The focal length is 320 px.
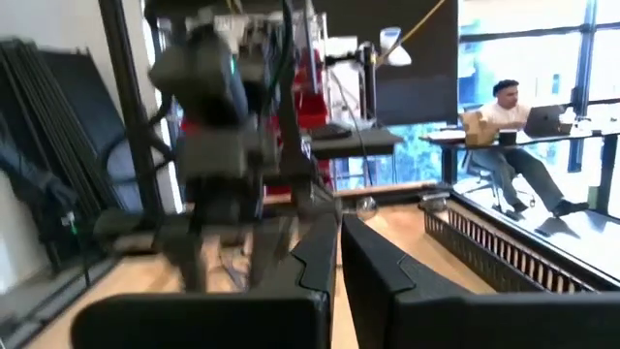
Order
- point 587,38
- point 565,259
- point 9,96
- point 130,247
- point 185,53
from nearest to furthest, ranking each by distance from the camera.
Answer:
point 185,53 < point 130,247 < point 565,259 < point 9,96 < point 587,38

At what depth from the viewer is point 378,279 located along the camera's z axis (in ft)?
0.216

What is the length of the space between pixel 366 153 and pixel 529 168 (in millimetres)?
2436

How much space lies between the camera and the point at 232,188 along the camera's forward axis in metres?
0.231

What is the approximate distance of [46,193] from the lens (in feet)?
2.334

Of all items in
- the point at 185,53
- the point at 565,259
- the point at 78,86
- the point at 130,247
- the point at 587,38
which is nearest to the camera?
the point at 185,53

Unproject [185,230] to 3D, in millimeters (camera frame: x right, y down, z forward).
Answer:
(-89, 38, 222)

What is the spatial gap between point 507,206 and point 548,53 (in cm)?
198.1

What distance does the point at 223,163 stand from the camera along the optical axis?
8.55 inches

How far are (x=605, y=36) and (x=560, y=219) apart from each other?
7.111 feet

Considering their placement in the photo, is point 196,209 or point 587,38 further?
point 587,38

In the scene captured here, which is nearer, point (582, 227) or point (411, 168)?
point (582, 227)

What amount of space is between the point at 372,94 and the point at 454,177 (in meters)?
1.577

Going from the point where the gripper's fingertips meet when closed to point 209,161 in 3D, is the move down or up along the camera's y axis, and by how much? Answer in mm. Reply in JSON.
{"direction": "up", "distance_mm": 29}

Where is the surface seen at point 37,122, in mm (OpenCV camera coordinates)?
(-1999, -391, 2272)

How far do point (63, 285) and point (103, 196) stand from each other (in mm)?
678

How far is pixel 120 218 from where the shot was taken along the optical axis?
0.240 meters

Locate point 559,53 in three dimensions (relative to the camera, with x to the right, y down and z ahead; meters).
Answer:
(2.753, -1.358, 3.456)

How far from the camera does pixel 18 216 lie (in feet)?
7.633

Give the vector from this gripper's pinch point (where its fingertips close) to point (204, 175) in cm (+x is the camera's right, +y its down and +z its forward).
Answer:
(-8.5, -1.9, 11.1)

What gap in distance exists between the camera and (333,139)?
120.8 cm

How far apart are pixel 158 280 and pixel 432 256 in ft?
1.467

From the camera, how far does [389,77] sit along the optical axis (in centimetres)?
341.1

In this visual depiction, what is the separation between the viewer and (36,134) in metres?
2.256

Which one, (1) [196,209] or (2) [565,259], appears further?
(2) [565,259]

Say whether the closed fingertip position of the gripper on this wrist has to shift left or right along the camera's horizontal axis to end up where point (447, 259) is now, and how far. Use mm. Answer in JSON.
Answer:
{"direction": "right", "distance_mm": 202}

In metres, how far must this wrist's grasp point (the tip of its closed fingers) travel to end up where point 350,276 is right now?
0.023
